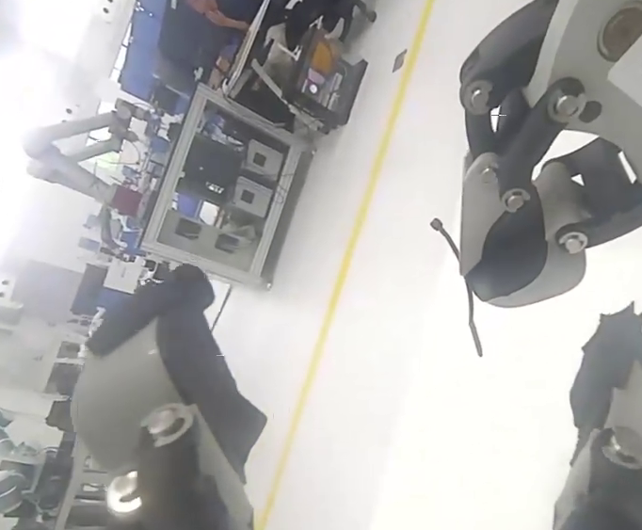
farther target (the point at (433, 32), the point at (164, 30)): The point at (164, 30)
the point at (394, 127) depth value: 8.2 feet
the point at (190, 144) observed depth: 11.5 feet
